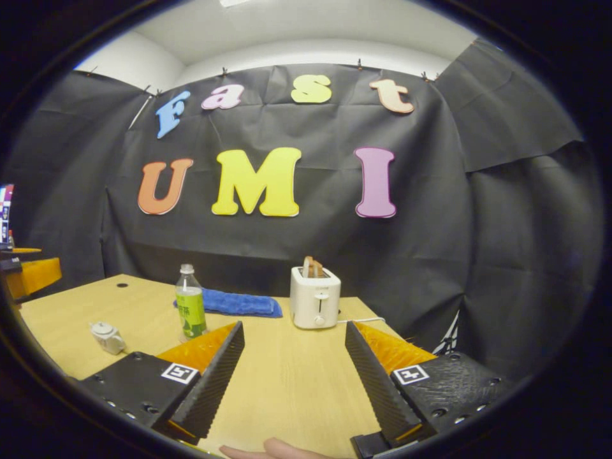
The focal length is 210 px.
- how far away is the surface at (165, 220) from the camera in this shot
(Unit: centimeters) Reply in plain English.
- The surface at (165, 220) lies at roughly 72.8 centimeters from the camera.
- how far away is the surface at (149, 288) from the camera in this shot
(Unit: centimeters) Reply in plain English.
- The surface at (149, 288) lies at roughly 59.3 centimeters from the camera.
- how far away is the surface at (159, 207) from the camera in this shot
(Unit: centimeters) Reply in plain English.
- The surface at (159, 207) lies at roughly 73.9 centimeters from the camera.
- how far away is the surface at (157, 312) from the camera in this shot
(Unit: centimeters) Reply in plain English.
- The surface at (157, 312) lies at roughly 43.1 centimeters from the camera.
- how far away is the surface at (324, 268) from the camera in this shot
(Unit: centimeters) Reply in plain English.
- The surface at (324, 268) lies at roughly 70.6 centimeters from the camera.
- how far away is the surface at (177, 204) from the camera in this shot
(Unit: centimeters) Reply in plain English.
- The surface at (177, 204) lies at roughly 73.2 centimeters from the camera.
